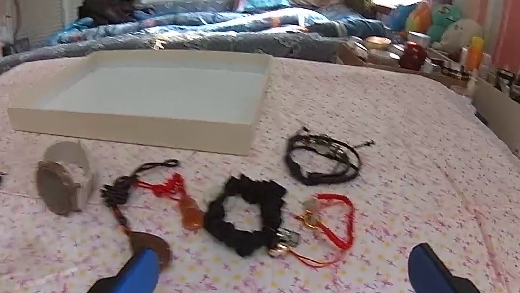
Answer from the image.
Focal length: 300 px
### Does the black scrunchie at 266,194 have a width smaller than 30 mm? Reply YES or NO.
NO

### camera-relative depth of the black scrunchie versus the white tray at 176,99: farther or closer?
closer

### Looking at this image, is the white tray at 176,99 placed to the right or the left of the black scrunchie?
left

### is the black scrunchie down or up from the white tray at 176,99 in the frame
down

